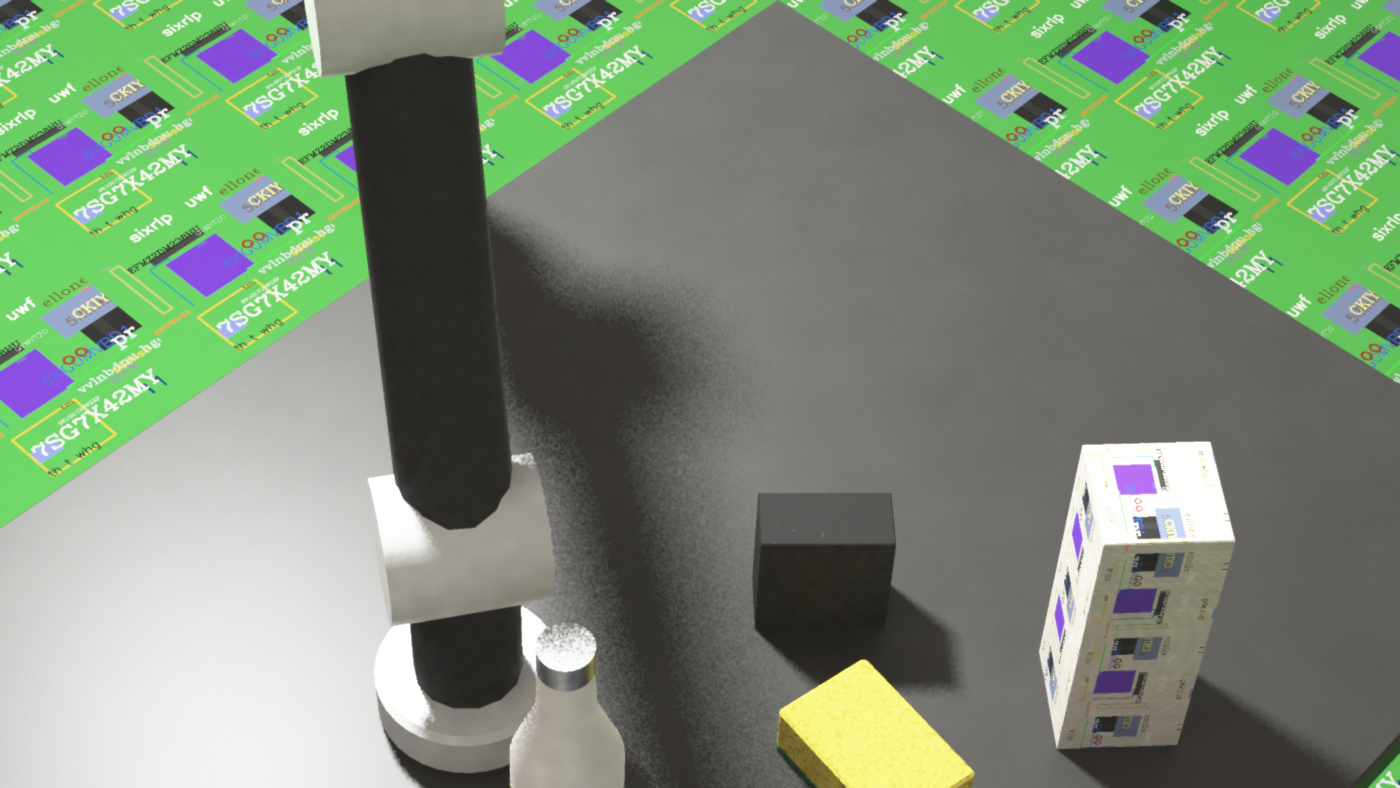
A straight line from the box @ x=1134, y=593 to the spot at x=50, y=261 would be 1.94m long.
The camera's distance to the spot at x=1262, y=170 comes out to 3.26m.
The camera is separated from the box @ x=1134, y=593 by 1.44m.
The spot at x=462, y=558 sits 1.41m from the camera.
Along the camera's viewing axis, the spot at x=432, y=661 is 1.49m out.
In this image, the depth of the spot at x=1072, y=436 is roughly 1.72m.
